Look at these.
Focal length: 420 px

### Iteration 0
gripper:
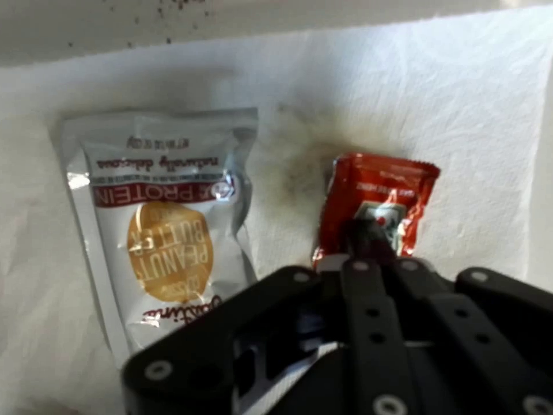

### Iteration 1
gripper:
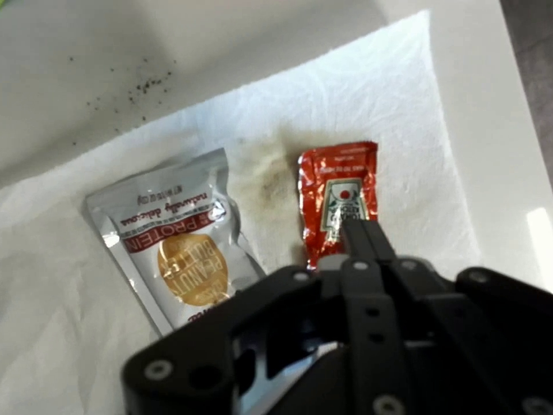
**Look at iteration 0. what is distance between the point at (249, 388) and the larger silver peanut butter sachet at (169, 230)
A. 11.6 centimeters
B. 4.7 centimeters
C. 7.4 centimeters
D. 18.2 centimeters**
C

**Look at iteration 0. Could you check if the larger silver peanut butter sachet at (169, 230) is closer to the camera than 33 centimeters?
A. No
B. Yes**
B

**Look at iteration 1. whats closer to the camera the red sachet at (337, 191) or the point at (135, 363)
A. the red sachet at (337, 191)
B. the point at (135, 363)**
B

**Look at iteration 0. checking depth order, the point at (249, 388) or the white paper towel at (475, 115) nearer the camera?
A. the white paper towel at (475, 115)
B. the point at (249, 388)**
B

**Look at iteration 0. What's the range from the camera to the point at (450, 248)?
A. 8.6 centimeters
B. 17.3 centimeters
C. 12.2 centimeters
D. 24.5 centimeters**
B

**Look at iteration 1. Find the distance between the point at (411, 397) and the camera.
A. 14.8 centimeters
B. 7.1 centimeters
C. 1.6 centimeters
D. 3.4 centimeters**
B

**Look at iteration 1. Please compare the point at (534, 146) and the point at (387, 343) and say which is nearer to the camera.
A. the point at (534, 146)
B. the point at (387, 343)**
B

